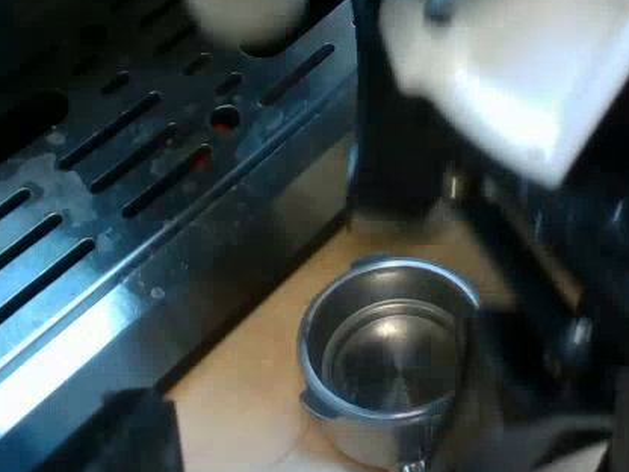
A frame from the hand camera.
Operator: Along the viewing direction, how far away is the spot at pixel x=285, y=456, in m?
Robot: I'd say 0.299 m.
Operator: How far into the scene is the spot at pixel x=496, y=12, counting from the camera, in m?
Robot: Somewhere near 0.155 m.
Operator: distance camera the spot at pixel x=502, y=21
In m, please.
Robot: It's 0.155 m away.
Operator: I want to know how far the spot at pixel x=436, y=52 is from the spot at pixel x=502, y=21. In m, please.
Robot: Estimated: 0.014 m.
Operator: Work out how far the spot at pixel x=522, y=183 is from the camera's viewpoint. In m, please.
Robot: Roughly 0.167 m from the viewpoint.
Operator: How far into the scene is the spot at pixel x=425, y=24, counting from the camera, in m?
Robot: Depth: 0.164 m.
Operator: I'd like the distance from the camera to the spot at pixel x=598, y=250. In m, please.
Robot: Roughly 0.162 m.
